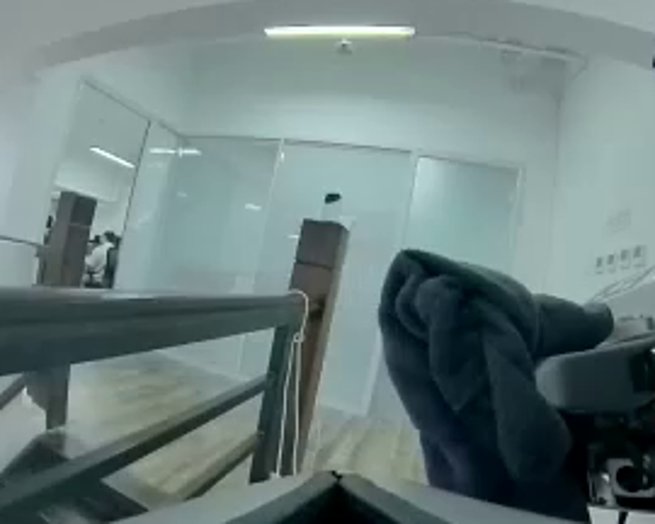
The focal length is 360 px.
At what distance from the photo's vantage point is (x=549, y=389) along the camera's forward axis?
0.140 meters

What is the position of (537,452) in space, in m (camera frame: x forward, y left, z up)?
(0.131, -0.090, -0.080)

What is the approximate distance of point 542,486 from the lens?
5.29 inches

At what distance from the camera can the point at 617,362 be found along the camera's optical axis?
0.135 metres

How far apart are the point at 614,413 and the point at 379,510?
129 millimetres

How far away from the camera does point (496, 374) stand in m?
0.139

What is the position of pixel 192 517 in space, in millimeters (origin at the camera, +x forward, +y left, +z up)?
(72, 33, -60)

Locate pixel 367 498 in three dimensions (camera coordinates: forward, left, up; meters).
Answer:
(0.084, -0.010, -0.062)

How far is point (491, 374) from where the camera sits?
140 millimetres

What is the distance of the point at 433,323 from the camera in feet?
0.494

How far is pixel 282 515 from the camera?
0.075 metres

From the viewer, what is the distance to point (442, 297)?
151 mm

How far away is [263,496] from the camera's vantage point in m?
0.084
